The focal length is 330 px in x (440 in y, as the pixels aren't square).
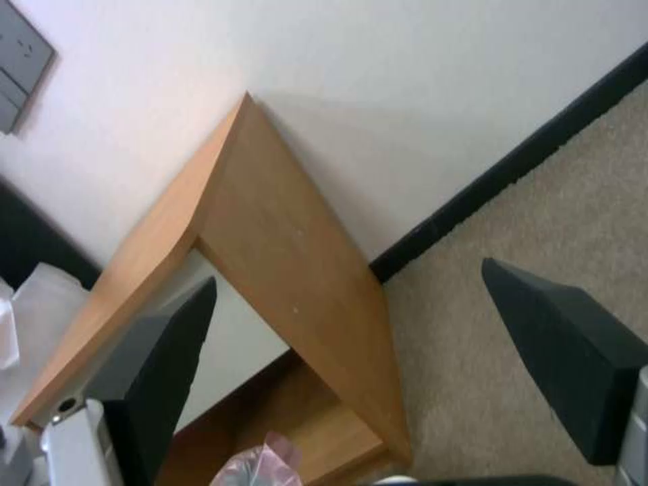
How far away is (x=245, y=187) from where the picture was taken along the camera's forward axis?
16.94 inches

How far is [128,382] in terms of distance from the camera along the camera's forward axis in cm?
7.4

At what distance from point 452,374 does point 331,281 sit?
0.24 meters

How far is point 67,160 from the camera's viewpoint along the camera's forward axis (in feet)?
2.08

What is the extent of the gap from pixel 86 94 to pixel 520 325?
715 mm

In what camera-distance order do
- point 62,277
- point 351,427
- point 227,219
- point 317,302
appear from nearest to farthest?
point 227,219 < point 317,302 < point 351,427 < point 62,277

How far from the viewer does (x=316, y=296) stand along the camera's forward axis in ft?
1.56

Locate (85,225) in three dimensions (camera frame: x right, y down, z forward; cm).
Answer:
(-51.1, -3.0, 69.8)

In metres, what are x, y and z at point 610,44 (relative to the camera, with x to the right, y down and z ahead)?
(0.492, -0.258, 0.561)

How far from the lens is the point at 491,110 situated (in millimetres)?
607

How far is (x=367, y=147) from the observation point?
63.6cm

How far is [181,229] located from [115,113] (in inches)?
15.96

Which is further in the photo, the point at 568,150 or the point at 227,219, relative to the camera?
the point at 568,150

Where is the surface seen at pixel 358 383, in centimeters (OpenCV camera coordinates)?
(4.9, 15.0, 47.6)

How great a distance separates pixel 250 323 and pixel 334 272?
0.737 feet

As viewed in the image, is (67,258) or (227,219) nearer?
(227,219)

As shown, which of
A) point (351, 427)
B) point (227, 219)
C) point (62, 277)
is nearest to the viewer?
point (227, 219)

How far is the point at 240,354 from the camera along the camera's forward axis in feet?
1.29

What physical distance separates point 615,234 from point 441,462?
1.236 feet

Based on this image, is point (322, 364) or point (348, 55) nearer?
point (322, 364)

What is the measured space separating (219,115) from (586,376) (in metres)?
0.61

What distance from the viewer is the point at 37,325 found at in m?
0.58

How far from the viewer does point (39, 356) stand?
56.1cm
